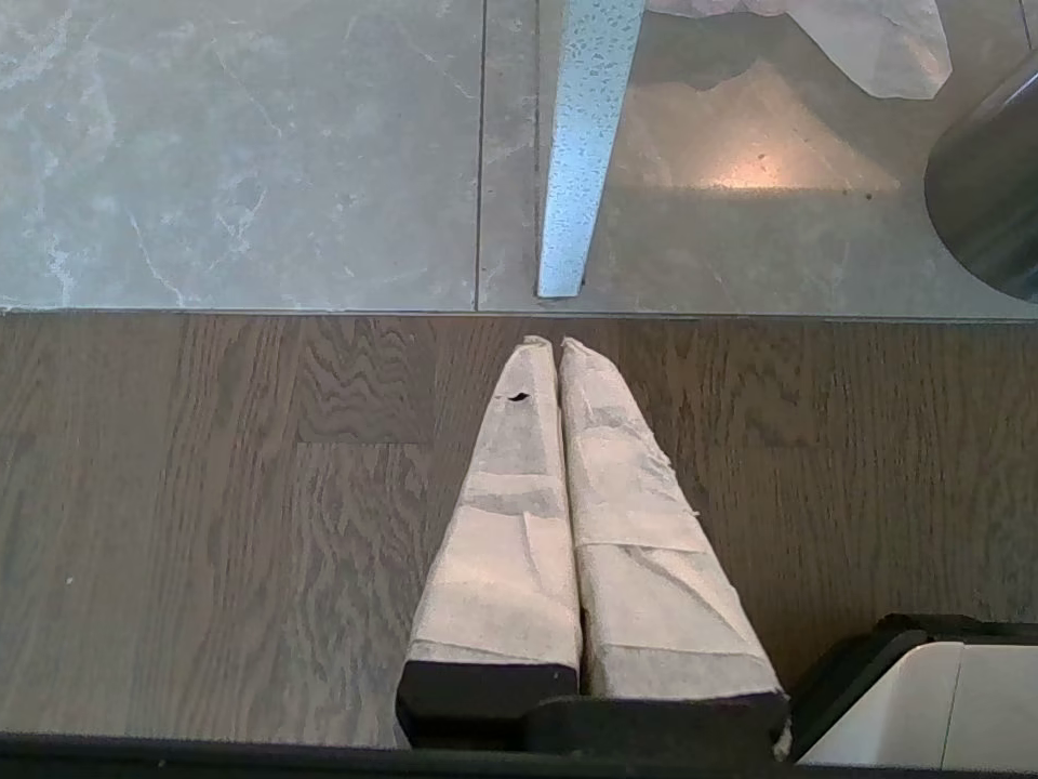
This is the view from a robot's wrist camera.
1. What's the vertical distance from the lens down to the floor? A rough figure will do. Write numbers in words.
sixty-seven centimetres
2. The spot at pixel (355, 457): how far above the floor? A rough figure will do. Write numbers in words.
zero centimetres
